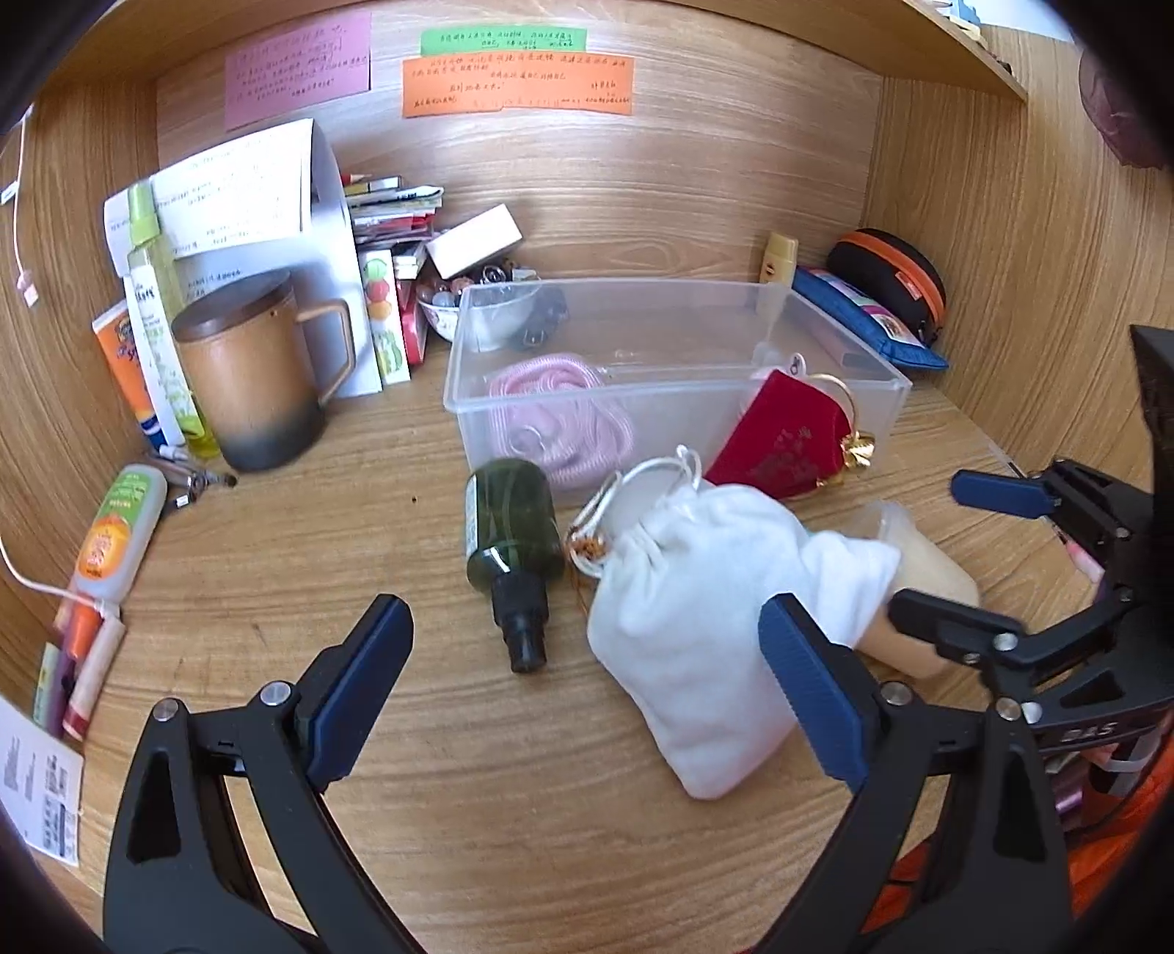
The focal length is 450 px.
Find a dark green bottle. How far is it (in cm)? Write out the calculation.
Position in the image: (511, 531)
Opposite edges: (467, 566), (563, 565)
Apparent size = sqrt((563 - 467)^2 + (566 - 565)^2) = 96 px
True size ≈ 3.9 cm
Distance = focal length * true size / apparent size = 450 * 3.9 / 96 = 18.3 cm
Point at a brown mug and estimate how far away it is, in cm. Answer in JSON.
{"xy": [242, 343], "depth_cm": 19.4}
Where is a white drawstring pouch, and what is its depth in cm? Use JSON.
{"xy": [687, 581], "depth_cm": 12.3}
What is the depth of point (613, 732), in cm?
15.3
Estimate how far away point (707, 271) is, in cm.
45.6
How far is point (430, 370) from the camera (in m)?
0.35
